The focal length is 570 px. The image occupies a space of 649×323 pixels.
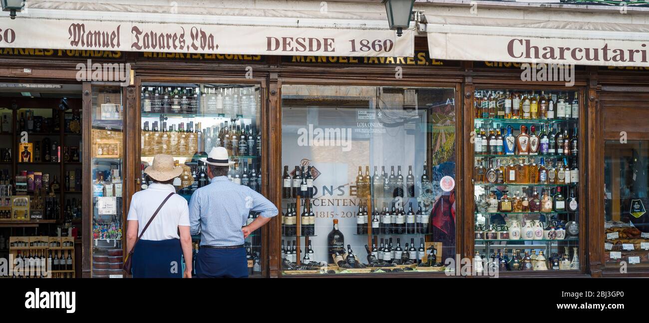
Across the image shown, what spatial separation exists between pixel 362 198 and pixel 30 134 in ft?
18.5

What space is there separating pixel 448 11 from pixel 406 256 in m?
2.97

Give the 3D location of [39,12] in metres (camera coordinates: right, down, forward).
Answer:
(-2.78, -1.45, 5.54)

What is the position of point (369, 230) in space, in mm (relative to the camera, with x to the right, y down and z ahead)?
(559, 852, 7023)

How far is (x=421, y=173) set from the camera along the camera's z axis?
7.06 m

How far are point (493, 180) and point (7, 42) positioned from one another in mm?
5534

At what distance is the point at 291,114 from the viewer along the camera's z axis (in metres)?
6.59

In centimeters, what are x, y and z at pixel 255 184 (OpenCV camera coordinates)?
(-78, 26, 641)

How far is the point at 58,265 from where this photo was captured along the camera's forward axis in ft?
25.8

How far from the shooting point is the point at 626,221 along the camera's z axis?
723 centimetres

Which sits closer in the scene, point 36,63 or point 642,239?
point 36,63

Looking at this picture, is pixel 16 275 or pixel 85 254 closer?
pixel 85 254

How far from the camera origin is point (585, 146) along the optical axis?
22.3ft

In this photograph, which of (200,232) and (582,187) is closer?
(200,232)

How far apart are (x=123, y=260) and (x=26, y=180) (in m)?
3.62

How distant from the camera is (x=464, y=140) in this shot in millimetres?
6570

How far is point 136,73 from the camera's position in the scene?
20.0 ft

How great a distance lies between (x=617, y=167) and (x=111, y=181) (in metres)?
6.08

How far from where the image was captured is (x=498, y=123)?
23.1 feet

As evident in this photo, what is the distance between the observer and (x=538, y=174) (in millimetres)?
7102

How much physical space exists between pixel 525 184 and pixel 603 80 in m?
1.55
